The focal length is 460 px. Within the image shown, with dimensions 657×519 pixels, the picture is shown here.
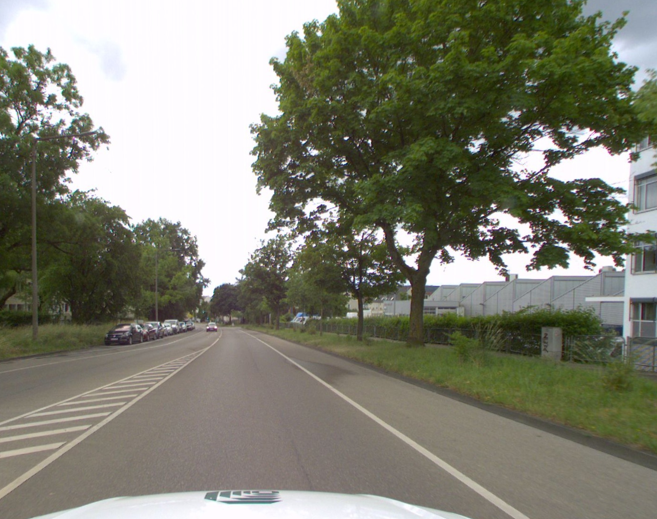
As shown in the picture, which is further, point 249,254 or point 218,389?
point 249,254

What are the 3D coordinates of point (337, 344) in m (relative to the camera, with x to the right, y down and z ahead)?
(0.32, 4.31, 23.44)

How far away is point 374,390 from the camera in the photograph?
1010cm

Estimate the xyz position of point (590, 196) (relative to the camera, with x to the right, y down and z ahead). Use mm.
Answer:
(7184, -1636, 15144)

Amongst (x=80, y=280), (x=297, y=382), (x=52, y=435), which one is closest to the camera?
(x=52, y=435)

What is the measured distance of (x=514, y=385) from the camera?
8.87 m

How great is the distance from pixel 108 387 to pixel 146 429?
462cm

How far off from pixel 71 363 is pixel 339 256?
47.5ft

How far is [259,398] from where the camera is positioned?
879cm

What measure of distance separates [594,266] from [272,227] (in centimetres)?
1095

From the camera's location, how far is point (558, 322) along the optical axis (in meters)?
18.0

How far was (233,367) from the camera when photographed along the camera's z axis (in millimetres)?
14395

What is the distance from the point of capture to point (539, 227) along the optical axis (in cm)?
1817

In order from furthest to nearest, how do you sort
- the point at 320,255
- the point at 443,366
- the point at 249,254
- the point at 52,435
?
the point at 249,254 → the point at 320,255 → the point at 443,366 → the point at 52,435

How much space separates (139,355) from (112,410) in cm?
1369

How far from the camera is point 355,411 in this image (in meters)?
7.72

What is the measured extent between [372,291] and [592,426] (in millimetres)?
20427

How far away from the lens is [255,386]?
10.4 metres

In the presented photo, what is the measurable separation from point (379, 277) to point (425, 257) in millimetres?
7239

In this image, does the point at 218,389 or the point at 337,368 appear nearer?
the point at 218,389

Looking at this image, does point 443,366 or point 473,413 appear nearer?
point 473,413

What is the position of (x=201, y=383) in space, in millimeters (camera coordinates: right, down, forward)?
(-3178, 3021, 10718)

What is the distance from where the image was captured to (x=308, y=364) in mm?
15621
